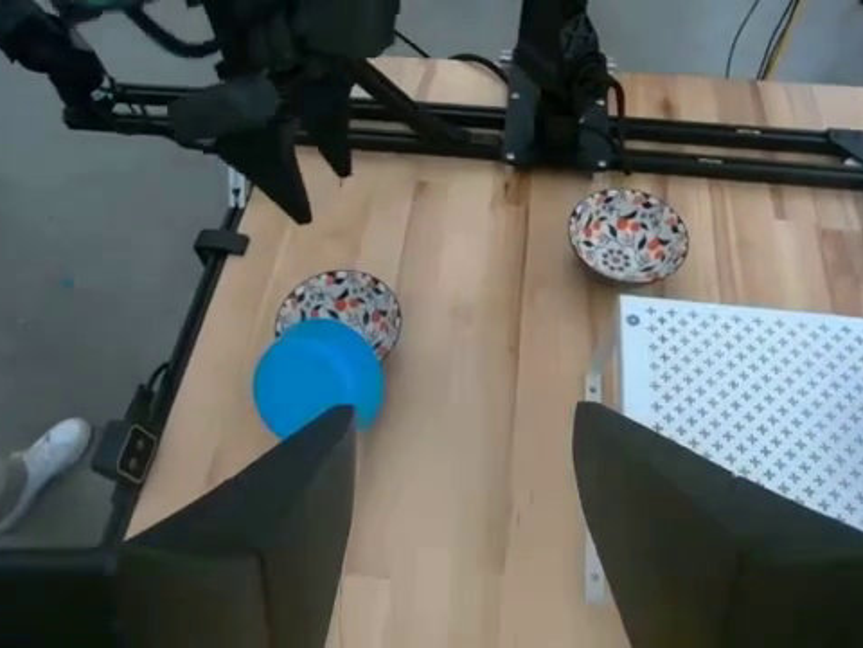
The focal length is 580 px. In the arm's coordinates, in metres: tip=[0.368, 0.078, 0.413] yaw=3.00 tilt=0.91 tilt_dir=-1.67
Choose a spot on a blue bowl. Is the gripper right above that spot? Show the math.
Blue bowl: at (317, 371)
Going straight down, the gripper lands at: (454, 622)
Gap right in the picture ≈ -0.110 m
Gap up in the picture ≈ 0.182 m
Picture right, in the arm's axes = (cos(yaw), sin(yaw)) = (cos(3.00), sin(3.00)) = (-0.990, 0.141)
Picture up, in the arm's axes = (-sin(yaw), cos(yaw)) = (-0.141, -0.990)
Move = gap right · picture right + gap up · picture up = -0.110 · (-0.990, 0.141) + 0.182 · (-0.141, -0.990) = (0.083, -0.196) m
Target = tip + move = (0.368, 0.078) + (0.083, -0.196) = (0.451, -0.118) m
Distance to move = √(0.083² + (-0.196)²) = 0.213 m
Lined up (within 0.02 m)? 0.213 ≥ 0.02, so no
